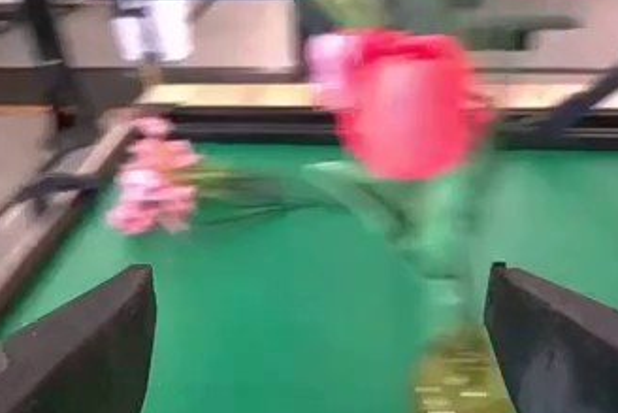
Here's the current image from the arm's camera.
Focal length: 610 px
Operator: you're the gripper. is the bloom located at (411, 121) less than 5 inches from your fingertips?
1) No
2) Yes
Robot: 2
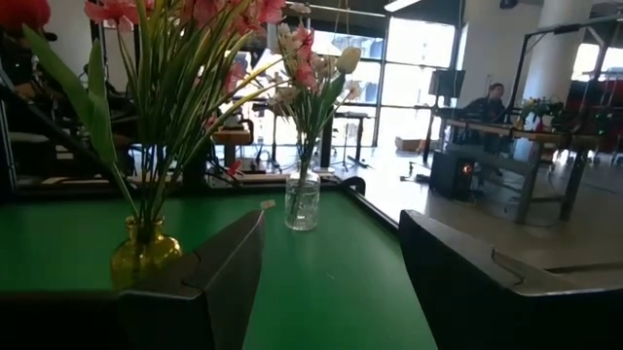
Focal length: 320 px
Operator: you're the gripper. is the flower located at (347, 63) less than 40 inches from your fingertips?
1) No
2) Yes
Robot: 2
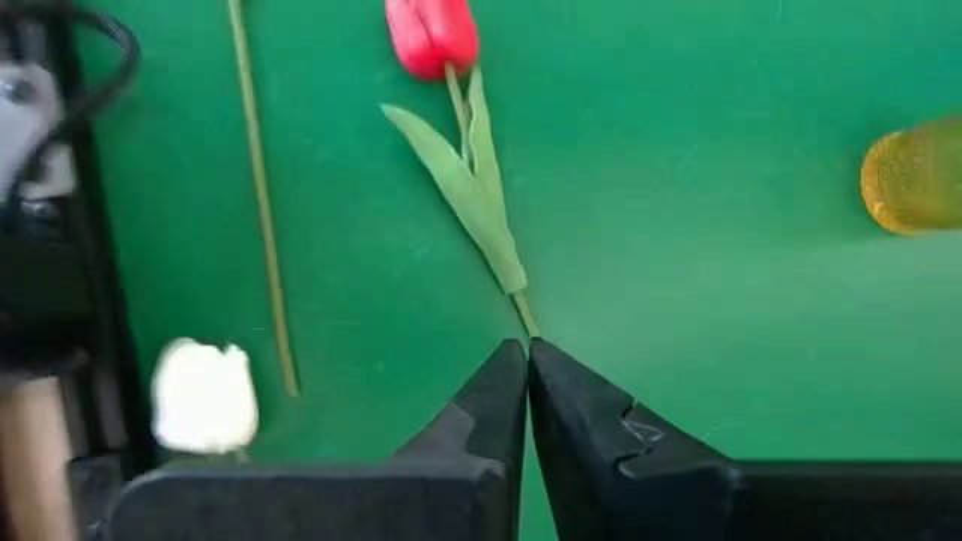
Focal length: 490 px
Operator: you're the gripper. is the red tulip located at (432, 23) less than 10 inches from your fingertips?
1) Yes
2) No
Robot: 1
